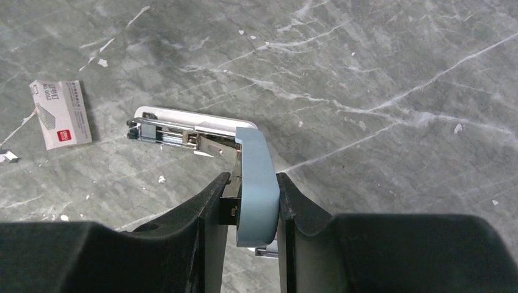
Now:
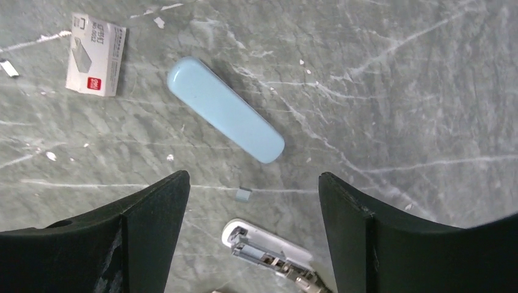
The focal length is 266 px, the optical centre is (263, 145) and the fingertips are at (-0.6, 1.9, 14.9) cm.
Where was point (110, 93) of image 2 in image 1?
[84, 139]
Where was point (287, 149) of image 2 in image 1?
[272, 123]
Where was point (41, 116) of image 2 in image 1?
[45, 185]
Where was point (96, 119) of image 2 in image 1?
[86, 170]
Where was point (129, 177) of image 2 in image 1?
[134, 213]
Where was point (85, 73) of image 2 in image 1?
[53, 129]
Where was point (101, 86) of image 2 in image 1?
[71, 135]
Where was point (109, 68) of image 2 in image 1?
[73, 118]
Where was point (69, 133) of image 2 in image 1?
[71, 192]
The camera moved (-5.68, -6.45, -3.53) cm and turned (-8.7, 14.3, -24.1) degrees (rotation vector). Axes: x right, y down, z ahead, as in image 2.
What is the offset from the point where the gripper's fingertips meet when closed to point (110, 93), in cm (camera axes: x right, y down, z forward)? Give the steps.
Same point in image 1: (84, 139)
Lens distortion: small
Corrected for the turn = (84, 139) rotated by (8.7, -14.3, 24.1) degrees = (-9, -18)
Parallax in x = -9 - 110 = -119 px
Pixels from centre = -9 - 263 = -272 px
Depth = (focal length * move right - pixels from centre * move ahead) / parallax = (266 * (-5.68) - (-272) * (-3.53)) / (-119) = (-1510.88 - 960.16) / (-119) = -2471.04 / (-119) = 20.8 cm
Right of the camera = (x - centre x) * depth / focal length = (110 - 263) * 20.8 / 266 = -12.0 cm
Down from the camera = (y - centre y) * depth / focal length = (93 - 145) * 20.8 / 266 = -4.1 cm
From the fingertips = (right, down, depth) - fingertips = (-12.0, -4.1, 20.8) - (-0.6, 1.9, 14.9) = (-11.4, -6.0, 5.9) cm
Between the fingers? no
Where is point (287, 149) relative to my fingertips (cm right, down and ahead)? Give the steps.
Same point in image 1: (272, 123)
Lens distortion: small
Corrected for the turn = (272, 123) rotated by (8.7, -14.3, 24.1) degrees = (223, 73)
Parallax in y = 73 - 149 = -76 px
Pixels from centre = 73 - 145 = -72 px
Depth = (focal length * move down - pixels from centre * move ahead) / parallax = (266 * (-6.45) - (-72) * (-3.53)) / (-76) = (-1715.7 - 254.16) / (-76) = -1969.86 / (-76) = 25.9 cm
Right of the camera = (x - centre x) * depth / focal length = (287 - 263) * 25.9 / 266 = 2.3 cm
Down from the camera = (y - centre y) * depth / focal length = (149 - 145) * 25.9 / 266 = 0.4 cm
From the fingertips = (right, down, depth) - fingertips = (2.3, 0.4, 25.9) - (-0.6, 1.9, 14.9) = (2.9, -1.5, 11.0) cm
Between the fingers? no
